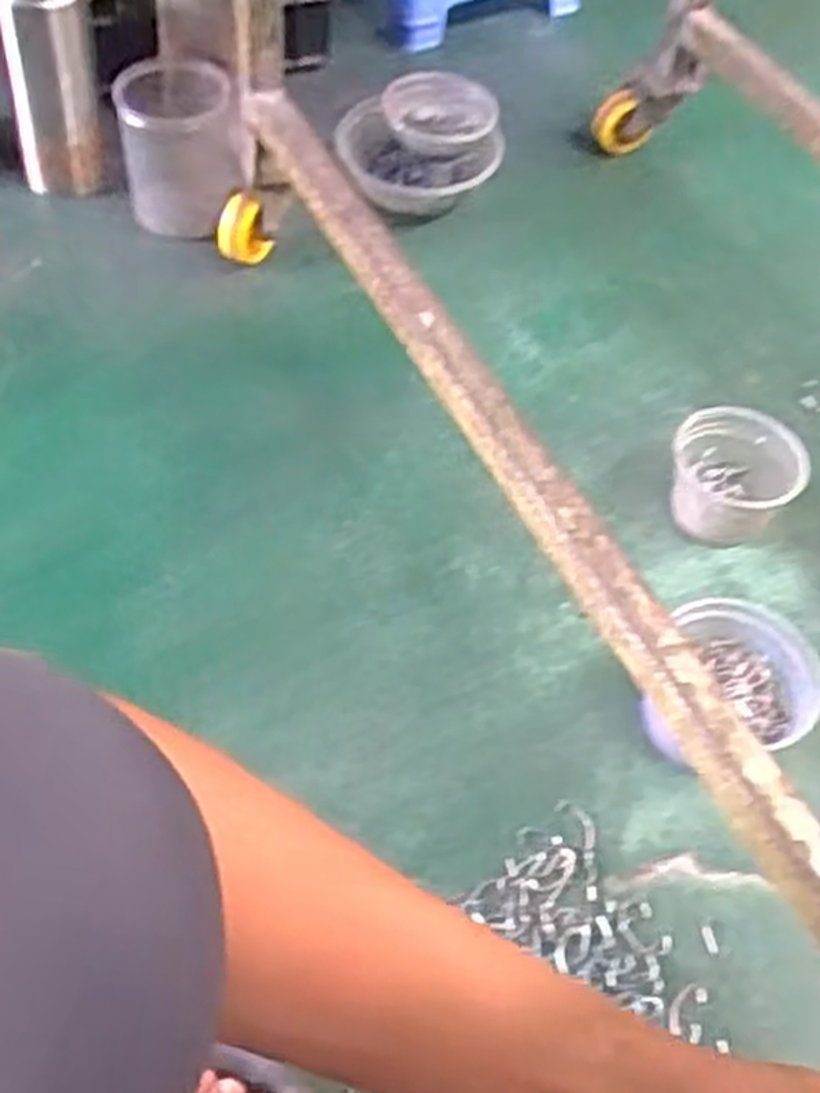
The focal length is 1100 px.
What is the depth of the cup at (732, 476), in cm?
91.1
